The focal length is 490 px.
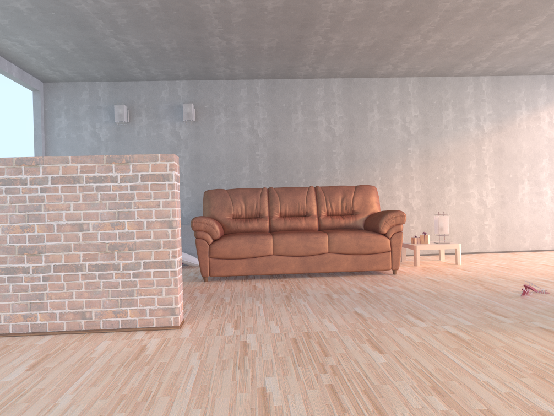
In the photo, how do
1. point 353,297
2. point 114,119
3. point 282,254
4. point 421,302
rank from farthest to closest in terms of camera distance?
point 114,119
point 282,254
point 353,297
point 421,302

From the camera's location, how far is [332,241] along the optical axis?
4.91 metres

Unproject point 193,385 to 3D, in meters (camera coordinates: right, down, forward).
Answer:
(-0.34, 0.72, 1.98)

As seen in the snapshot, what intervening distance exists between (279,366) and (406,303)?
1612 millimetres

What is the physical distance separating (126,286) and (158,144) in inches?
154

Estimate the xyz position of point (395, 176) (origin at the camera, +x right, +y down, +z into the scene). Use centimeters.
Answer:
(163, -44, 674)

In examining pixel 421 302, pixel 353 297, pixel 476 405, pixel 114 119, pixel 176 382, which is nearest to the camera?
pixel 476 405

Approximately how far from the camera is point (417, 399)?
5.83 feet

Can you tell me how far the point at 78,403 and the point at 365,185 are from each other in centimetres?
446

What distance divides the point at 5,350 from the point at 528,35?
18.1ft

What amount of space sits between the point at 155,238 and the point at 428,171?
4.82 metres

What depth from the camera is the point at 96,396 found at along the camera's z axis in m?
1.89

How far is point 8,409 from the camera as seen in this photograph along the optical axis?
180 centimetres

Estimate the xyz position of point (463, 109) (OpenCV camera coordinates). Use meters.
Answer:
(2.60, -1.37, 6.80)

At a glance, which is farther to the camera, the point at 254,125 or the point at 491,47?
the point at 254,125

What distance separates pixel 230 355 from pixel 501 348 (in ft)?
4.31

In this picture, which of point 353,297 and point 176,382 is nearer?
point 176,382

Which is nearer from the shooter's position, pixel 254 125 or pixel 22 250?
pixel 22 250

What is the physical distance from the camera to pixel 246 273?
4.87 m

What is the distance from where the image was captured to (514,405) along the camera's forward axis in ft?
5.55

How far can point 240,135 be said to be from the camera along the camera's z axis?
21.7ft

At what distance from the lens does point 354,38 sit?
202 inches

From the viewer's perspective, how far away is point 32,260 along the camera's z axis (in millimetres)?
2888
